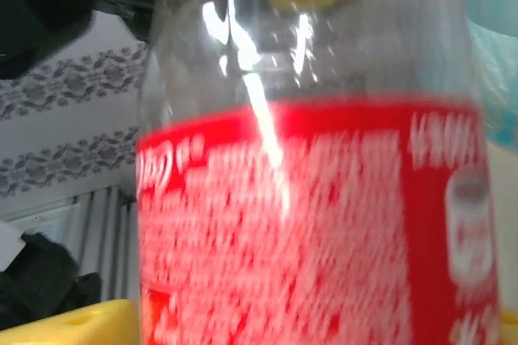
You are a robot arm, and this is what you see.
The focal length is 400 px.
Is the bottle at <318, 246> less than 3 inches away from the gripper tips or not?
Yes.
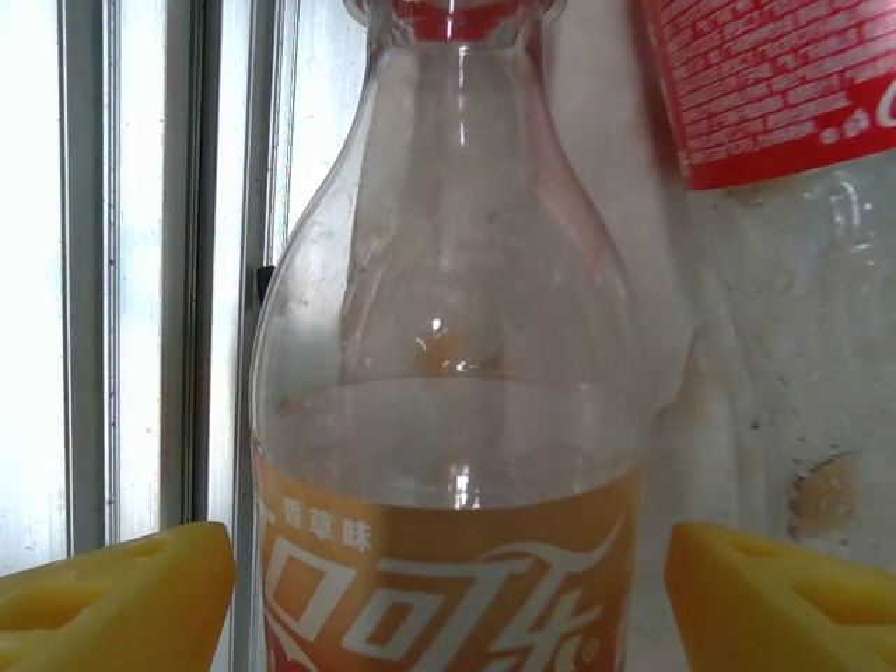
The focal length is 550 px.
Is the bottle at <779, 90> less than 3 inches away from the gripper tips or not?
No.
